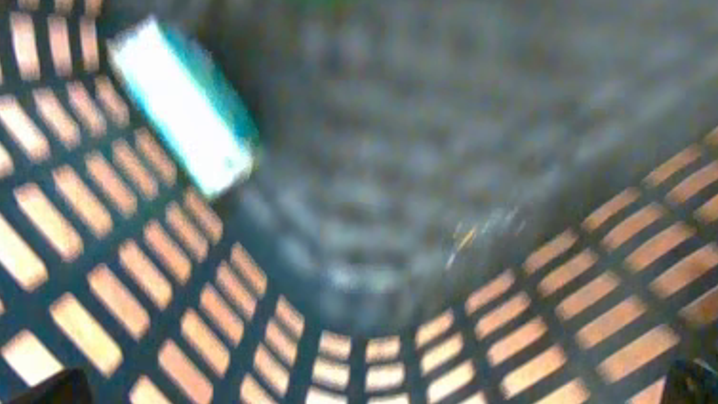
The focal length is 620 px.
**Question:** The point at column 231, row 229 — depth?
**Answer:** 0.315 metres.

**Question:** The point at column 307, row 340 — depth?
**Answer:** 0.311 metres.

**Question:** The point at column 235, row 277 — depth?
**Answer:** 0.293 metres.

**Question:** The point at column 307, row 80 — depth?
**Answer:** 0.309 metres.

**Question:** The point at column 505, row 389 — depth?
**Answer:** 0.251 metres.

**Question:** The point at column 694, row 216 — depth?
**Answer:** 0.252 metres.

